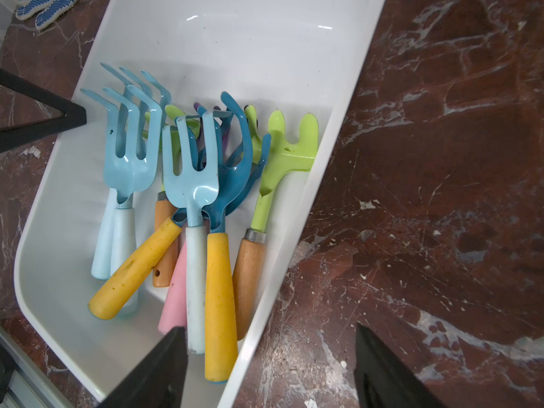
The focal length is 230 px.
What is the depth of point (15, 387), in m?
0.302
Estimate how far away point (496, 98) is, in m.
0.171
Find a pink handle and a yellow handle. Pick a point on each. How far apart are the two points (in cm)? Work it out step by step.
Pink handle: at (174, 312), depth ≈ 20.2 cm
Yellow handle: at (115, 292), depth ≈ 19.4 cm
Gap in the image plane ≈ 5.1 cm
Depth gap = 20.2 - 19.4 = 0.8 cm
Total distance = sqrt(gap in the image plane^2 + depth gap^2) = sqrt(5.1^2 + 0.8^2) = 5.2 cm
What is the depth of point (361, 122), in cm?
20.1
